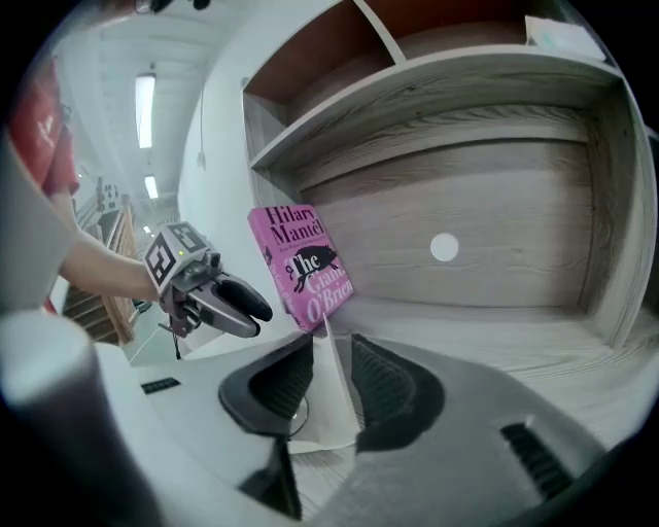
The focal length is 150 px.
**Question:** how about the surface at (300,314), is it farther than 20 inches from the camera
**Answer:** no

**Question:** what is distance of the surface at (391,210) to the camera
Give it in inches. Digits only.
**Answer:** 11.0

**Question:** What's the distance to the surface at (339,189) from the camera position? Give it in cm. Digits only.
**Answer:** 32.9

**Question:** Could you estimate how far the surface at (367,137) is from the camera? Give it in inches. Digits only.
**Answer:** 9.4

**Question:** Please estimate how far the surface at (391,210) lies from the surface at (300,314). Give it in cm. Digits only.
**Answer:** 25.8

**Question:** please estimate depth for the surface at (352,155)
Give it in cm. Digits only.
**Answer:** 27.2

